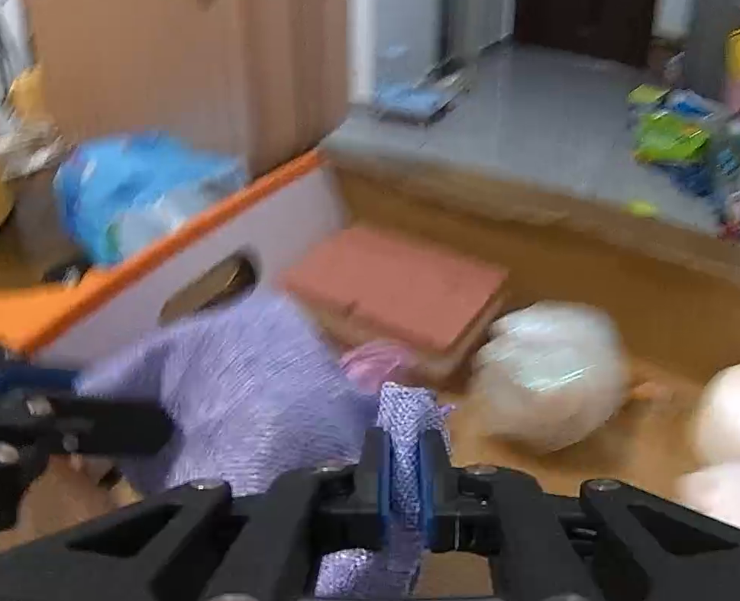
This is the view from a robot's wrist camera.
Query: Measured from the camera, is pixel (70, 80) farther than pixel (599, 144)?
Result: No.
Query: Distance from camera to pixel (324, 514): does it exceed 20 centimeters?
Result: No.
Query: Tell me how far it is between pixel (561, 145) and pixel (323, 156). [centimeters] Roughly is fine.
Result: 246 centimeters.
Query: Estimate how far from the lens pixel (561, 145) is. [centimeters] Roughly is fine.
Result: 252 centimeters.
